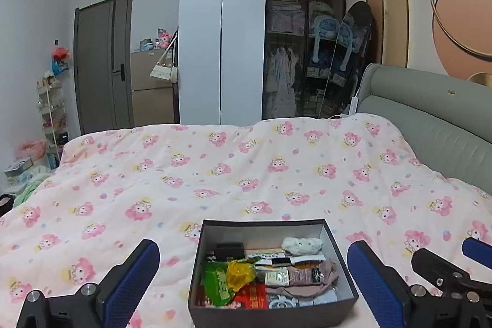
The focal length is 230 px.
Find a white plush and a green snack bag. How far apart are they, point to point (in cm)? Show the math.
White plush: at (301, 244), depth ≈ 51.5 cm
Green snack bag: at (218, 283), depth ≈ 42.3 cm
Gap across the image ≈ 19.4 cm
Depth gap = 51.5 - 42.3 = 9.2 cm
Total distance = √(gap across the image² + depth gap²) = √(19.4² + 9.2²) = 21.5 cm
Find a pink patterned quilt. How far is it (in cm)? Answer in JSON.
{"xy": [216, 176], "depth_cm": 91.0}
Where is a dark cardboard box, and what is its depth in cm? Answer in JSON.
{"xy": [271, 318], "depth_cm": 33.7}
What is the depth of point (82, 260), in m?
0.442
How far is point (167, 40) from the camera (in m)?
1.809
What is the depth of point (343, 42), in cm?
180.9
